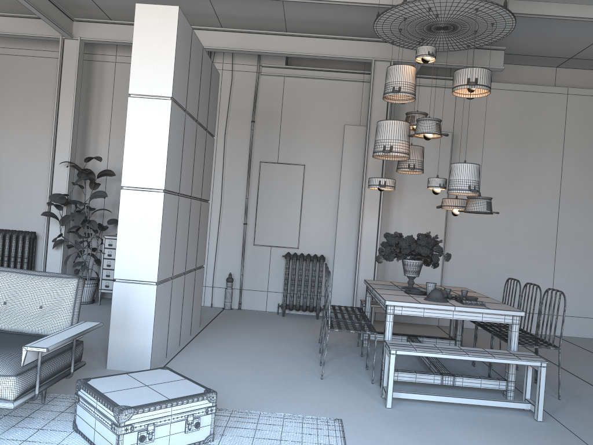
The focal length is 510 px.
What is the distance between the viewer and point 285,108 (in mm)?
8135

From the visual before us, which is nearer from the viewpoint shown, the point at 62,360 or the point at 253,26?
the point at 62,360

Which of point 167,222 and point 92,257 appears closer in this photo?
point 167,222

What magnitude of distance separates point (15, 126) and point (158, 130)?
16.5 ft

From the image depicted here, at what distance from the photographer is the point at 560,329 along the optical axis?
26.2 ft

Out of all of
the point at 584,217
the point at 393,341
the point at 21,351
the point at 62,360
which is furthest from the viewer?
the point at 584,217

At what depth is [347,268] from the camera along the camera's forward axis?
792cm

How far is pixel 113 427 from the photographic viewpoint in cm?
283

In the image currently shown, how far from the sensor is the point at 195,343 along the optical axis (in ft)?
18.6

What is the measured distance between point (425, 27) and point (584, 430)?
4.17 metres

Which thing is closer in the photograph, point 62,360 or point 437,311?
point 62,360

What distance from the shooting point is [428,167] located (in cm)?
790

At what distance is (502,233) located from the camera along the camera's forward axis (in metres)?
8.03

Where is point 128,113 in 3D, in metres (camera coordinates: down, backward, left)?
(-0.96, -4.54, 1.49)

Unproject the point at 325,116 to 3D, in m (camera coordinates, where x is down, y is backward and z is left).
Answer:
(-1.67, -8.11, -0.46)

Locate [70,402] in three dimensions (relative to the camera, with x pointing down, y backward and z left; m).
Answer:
(1.29, -3.69, 1.62)

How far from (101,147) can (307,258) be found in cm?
374

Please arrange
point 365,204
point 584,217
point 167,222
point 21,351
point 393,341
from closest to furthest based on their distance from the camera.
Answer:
point 21,351
point 393,341
point 167,222
point 365,204
point 584,217

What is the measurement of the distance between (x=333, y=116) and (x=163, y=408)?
5.99 metres

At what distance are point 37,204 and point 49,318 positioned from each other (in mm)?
5384

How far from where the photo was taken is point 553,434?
3800 mm

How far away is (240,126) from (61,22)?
2.90 meters

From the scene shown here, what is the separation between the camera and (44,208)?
324 inches
